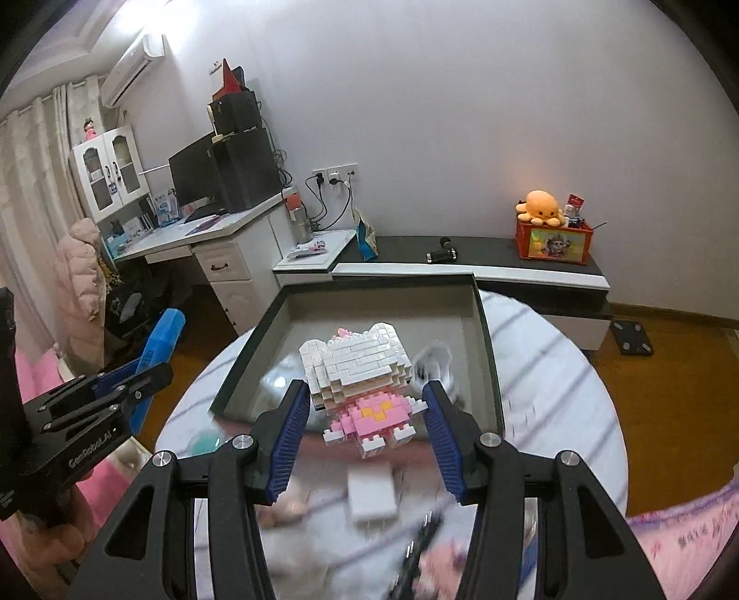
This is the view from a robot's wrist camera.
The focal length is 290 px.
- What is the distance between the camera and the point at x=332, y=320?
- About 418 millimetres.
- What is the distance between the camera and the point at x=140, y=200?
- About 1722 millimetres.
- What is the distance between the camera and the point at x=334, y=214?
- About 1420 millimetres.
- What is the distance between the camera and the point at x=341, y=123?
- About 1103 millimetres.
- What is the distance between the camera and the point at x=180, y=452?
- About 270 millimetres.
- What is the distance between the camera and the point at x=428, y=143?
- About 1055 millimetres.
